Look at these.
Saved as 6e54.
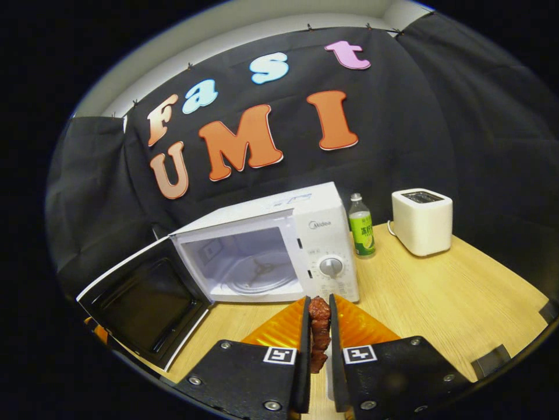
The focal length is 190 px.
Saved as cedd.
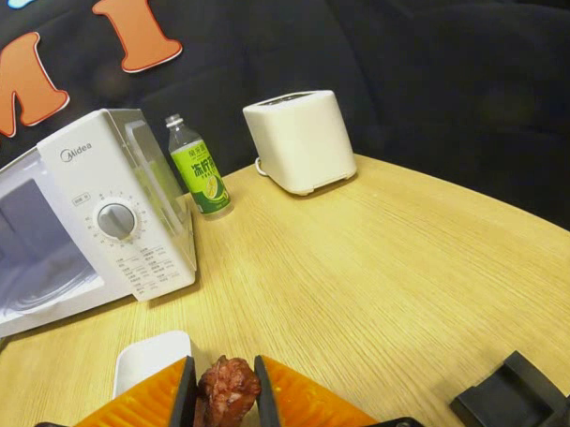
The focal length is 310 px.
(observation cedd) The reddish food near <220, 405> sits 9.9 centimetres from the camera.
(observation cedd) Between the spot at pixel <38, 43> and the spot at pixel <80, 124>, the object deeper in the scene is the spot at pixel <38, 43>.
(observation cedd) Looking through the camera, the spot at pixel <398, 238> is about 32.3 centimetres away.
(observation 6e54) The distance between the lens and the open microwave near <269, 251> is 62.7 centimetres.
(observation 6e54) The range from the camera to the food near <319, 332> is 8.7 centimetres.
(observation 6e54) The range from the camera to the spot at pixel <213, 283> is 48.4 centimetres.
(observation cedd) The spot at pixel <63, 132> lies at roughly 21.5 centimetres from the camera.
